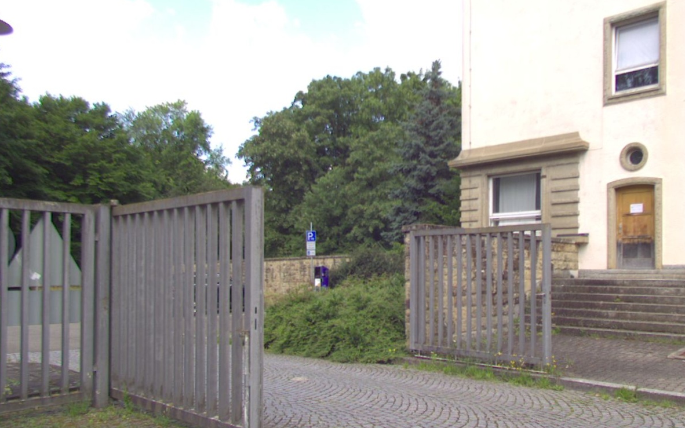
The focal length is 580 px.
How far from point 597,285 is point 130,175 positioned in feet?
155

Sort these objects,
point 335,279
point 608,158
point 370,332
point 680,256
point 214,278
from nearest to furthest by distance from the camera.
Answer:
point 214,278, point 370,332, point 680,256, point 608,158, point 335,279

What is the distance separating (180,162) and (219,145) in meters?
5.09

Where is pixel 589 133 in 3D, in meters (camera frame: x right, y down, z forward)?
(6.58, -2.09, 15.22)

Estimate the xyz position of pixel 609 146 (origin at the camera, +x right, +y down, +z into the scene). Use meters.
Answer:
(6.94, -1.70, 14.78)

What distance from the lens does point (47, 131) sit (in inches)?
2037

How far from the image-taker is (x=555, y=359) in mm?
8397

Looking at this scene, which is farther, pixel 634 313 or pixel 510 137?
pixel 510 137

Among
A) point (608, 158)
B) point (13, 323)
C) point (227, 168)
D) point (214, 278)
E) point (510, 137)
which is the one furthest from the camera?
point (227, 168)

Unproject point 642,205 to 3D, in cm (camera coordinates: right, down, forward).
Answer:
(760, -22, 1422)

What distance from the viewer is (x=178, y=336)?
18.6ft

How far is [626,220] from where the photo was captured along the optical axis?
1449 centimetres

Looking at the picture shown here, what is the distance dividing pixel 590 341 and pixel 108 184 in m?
47.3

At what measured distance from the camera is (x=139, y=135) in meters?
69.9

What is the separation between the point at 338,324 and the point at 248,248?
6544 millimetres

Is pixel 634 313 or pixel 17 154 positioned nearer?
pixel 634 313

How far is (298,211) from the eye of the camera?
49.1 metres

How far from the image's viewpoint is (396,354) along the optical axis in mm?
10390

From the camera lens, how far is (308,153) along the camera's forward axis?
4985 centimetres

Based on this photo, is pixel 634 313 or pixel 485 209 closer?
pixel 634 313

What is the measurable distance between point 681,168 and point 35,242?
1351cm

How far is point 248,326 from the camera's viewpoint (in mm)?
4749

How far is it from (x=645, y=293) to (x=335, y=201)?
30.8 m
